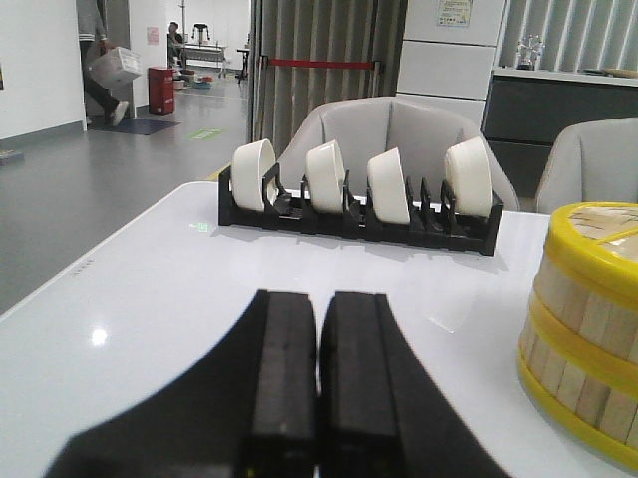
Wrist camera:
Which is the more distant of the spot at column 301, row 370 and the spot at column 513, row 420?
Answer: Seen from the camera, of the spot at column 301, row 370 and the spot at column 513, row 420 the further one is the spot at column 513, row 420.
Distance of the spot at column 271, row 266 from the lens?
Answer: The spot at column 271, row 266 has a depth from the camera of 60.9 centimeters.
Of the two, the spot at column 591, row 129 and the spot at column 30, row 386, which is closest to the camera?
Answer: The nearer to the camera, of the spot at column 591, row 129 and the spot at column 30, row 386, is the spot at column 30, row 386.
